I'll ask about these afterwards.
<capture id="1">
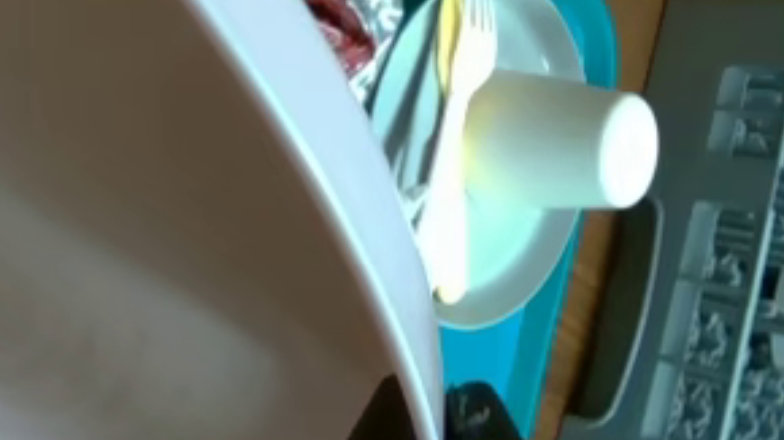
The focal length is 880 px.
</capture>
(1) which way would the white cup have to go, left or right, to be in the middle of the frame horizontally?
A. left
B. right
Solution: A
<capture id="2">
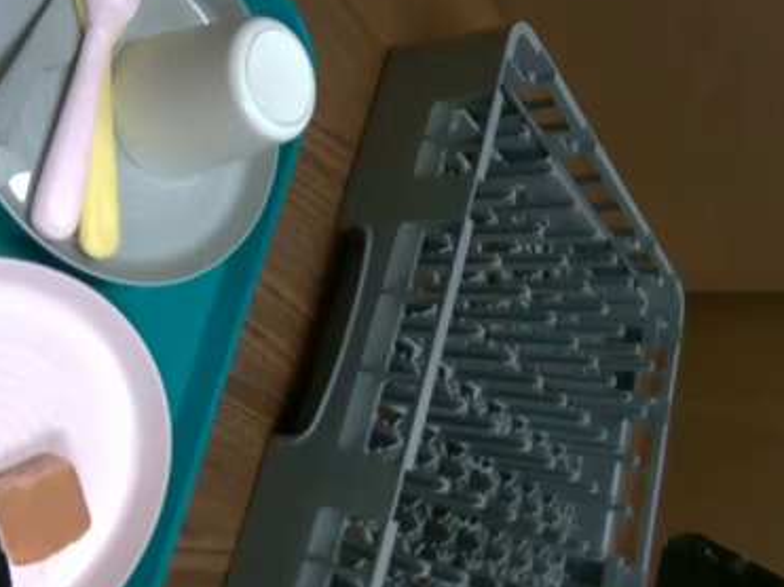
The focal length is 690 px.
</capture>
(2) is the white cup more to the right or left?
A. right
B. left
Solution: B
